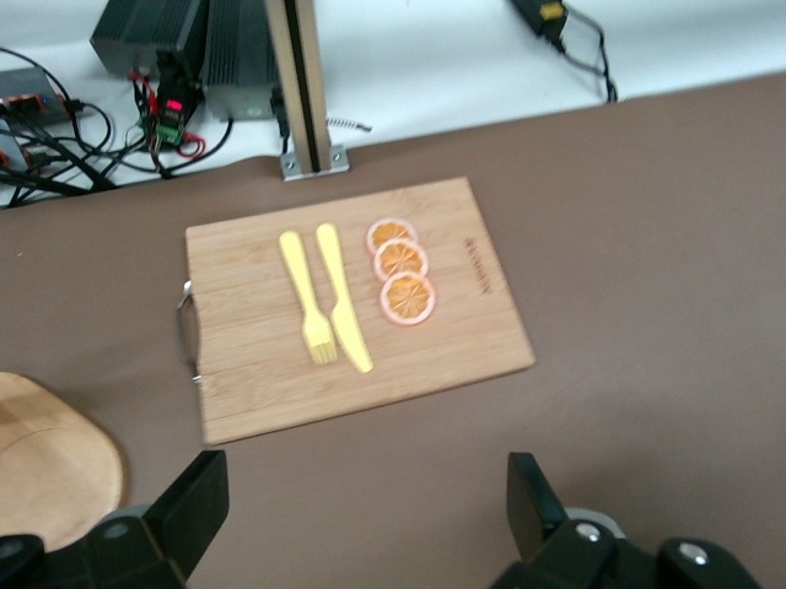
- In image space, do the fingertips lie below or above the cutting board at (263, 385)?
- The fingertips appear below the cutting board at (263, 385) in the frame.
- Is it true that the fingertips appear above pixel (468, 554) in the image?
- Yes.
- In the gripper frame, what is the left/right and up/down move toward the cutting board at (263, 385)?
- The in-plane displacement from the gripper axis to the cutting board at (263, 385) amounts to 12.0 cm to the left and 4.8 cm down.
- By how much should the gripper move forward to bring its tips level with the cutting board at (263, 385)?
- 29.5 cm.
